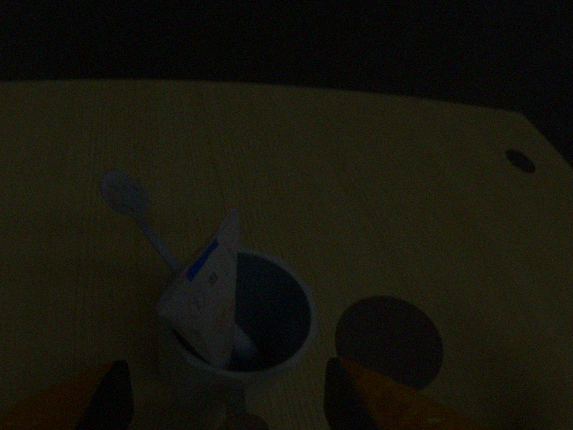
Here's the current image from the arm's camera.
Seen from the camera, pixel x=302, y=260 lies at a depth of 401 mm.
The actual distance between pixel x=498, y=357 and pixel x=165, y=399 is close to 313 mm.
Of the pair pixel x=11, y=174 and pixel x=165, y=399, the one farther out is pixel x=11, y=174.
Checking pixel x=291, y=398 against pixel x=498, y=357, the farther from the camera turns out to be pixel x=498, y=357.
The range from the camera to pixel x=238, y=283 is 268 mm.
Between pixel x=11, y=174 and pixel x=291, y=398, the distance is 365 mm.
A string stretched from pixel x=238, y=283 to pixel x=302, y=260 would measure 141 mm.
